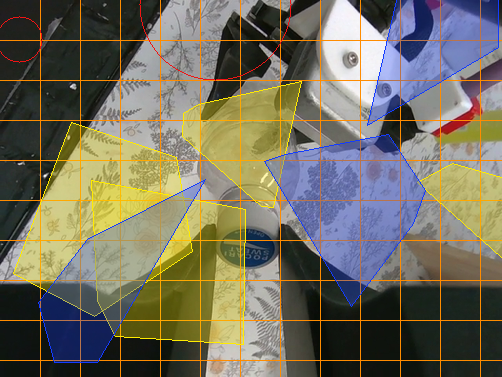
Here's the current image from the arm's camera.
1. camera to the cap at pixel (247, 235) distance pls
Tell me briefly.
133 mm.
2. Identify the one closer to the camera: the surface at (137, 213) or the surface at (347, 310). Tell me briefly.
Going with the surface at (347, 310).
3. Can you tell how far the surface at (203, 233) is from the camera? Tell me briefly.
Approximately 129 mm.
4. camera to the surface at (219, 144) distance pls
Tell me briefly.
Roughly 172 mm.
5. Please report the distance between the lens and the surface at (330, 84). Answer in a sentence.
Its depth is about 115 mm.
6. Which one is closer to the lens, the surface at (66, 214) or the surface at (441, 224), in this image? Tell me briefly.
Looks like the surface at (66, 214).
